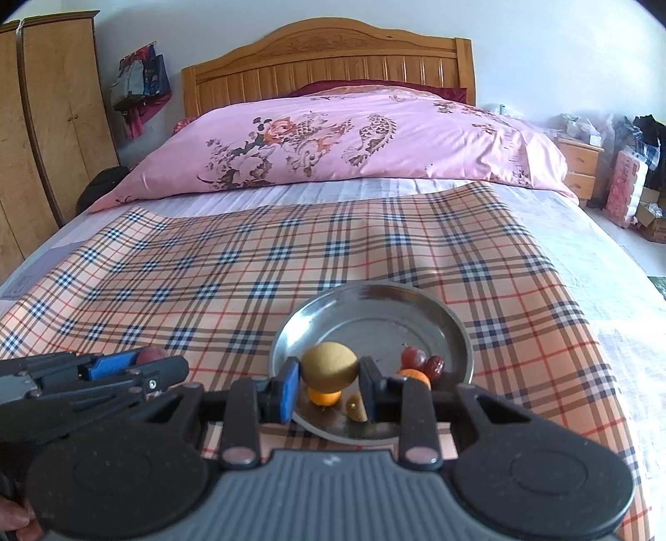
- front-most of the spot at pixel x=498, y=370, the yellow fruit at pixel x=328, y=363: yellow fruit at pixel x=328, y=363
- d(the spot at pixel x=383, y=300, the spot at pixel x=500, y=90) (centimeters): 204.4
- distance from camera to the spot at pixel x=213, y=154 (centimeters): 82.5
